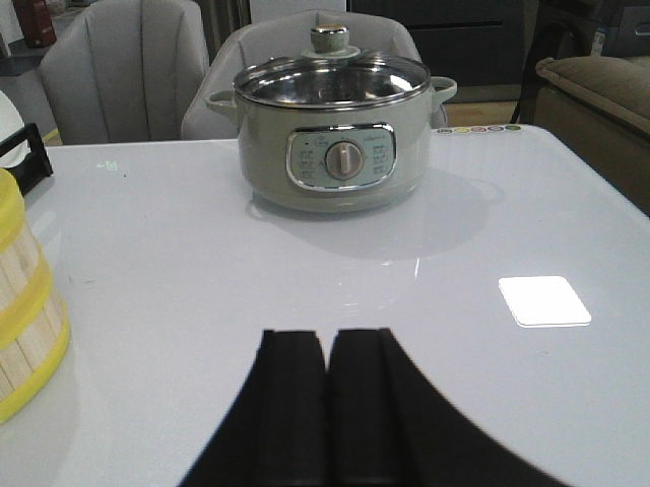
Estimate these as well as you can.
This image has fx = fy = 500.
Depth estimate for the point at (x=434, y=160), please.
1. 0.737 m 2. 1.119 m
1
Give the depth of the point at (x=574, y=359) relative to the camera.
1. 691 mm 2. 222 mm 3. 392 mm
3
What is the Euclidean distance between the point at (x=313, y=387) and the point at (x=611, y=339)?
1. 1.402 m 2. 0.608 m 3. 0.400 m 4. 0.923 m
3
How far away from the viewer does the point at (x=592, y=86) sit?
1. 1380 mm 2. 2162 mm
1
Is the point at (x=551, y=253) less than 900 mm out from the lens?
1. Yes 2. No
1
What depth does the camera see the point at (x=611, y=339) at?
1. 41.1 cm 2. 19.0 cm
1
